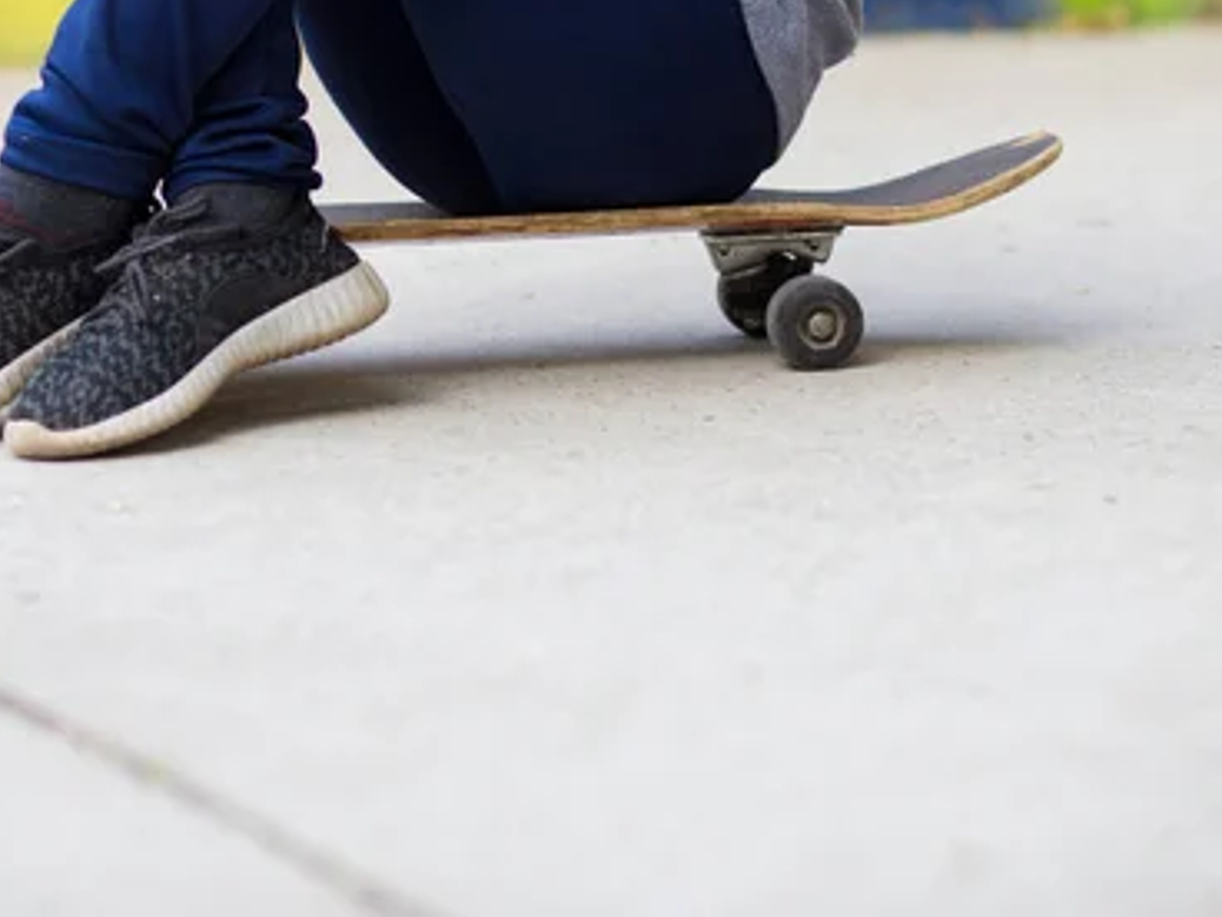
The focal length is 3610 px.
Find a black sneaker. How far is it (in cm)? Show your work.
Location: (194, 320)
Edges: (8, 440), (333, 230)
Size in the image = √((333 - 8)² + (440 - 230)²) = 387 px
Actual size ≈ 21.8 cm
Depth = focal length · actual size / size in the image = 3610 · 21.8 / 387 = 203.4 cm
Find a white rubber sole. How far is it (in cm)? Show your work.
Location: (220, 367)
Edges: (21, 456), (386, 287)
Size in the image = √((386 - 21)² + (456 - 287)²) = 402 px
Actual size ≈ 23.2 cm
Depth = focal length · actual size / size in the image = 3610 · 23.2 / 402 = 208.3 cm
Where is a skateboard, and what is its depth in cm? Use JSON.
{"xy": [735, 234], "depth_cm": 226.1}
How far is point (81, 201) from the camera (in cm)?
204.0
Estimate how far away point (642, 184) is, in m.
2.221
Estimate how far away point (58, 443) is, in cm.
196.8
